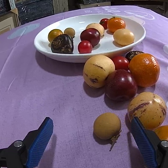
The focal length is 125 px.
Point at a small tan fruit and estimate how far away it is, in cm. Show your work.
Position in the image: (107, 125)
Opposite edges: (93, 126), (121, 126)
Apparent size = 121 - 93 = 28 px
Physical size ~ 2.9 cm
Distance from the camera = focal length * physical size / apparent size = 125 * 2.9 / 28 = 12.9 cm
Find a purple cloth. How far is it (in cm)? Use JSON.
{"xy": [11, 89], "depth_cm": 19.8}
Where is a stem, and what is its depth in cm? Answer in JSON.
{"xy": [115, 140], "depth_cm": 12.5}
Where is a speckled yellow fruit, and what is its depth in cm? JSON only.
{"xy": [146, 110], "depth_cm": 11.2}
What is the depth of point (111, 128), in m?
0.12
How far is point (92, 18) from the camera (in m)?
0.35
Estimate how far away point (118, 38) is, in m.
0.23
